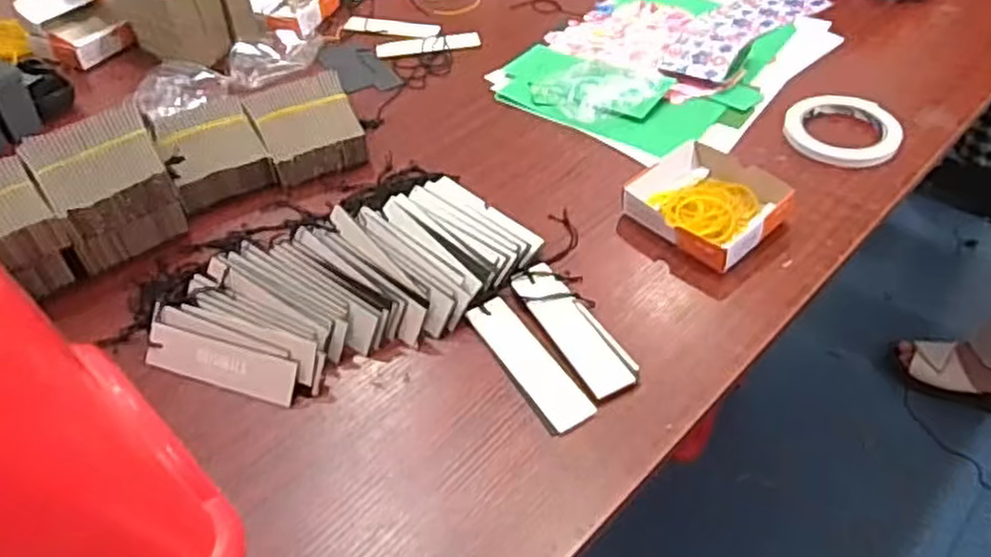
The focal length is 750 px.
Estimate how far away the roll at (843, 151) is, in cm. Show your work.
Edges: (783, 121), (902, 143)
Physical size ≈ 12.0 cm
Size in pixels = √((902 − 783)² + (143 − 121)²) = 121 px
Depth = focal length × physical size / size in pixels = 750 × 12.0 / 121 = 74.4 cm
